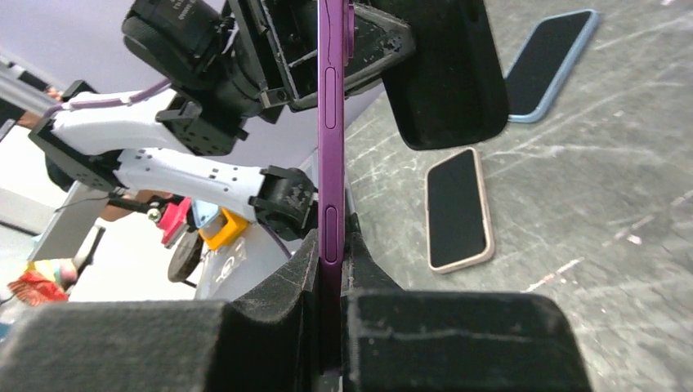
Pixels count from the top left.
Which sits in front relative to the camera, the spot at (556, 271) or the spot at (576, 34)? the spot at (556, 271)
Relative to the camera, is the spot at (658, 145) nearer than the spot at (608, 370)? no
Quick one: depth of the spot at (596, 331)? 25.9 cm
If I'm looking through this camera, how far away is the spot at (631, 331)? 24.5 cm
